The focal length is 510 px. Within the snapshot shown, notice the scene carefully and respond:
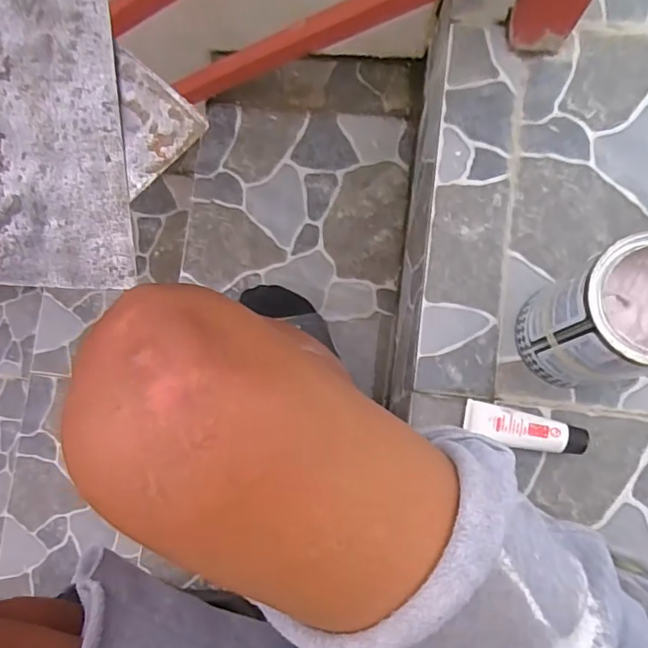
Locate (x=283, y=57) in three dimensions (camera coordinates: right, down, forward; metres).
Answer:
(-0.056, -0.327, 0.686)

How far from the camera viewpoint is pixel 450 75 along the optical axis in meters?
0.61

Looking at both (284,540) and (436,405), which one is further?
(436,405)

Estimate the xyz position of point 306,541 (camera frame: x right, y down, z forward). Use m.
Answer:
(-0.007, 0.081, 0.183)

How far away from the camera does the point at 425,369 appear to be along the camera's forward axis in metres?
0.53

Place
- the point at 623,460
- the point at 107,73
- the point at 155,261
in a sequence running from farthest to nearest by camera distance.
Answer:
the point at 155,261 → the point at 623,460 → the point at 107,73

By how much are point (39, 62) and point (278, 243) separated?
521 mm

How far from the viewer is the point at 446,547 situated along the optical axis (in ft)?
0.71

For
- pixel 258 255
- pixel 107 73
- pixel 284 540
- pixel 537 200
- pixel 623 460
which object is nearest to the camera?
pixel 284 540

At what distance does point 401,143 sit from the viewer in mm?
762

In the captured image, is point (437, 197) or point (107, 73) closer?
point (107, 73)

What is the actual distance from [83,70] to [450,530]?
0.809ft

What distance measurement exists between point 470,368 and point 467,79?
309mm

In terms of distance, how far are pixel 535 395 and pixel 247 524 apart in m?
0.43

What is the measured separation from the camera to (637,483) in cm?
51.4

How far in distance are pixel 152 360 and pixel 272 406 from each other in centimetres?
4.6

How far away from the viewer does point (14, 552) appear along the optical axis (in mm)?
774

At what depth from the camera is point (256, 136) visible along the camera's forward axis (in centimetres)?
75.7

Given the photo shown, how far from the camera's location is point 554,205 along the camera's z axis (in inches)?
22.63

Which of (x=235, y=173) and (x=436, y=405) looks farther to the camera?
(x=235, y=173)

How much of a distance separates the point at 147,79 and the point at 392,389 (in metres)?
0.52

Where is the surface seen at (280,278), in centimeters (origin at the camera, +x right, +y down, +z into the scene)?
(-6.4, -6.0, 71.9)

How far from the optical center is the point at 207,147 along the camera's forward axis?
0.75 metres
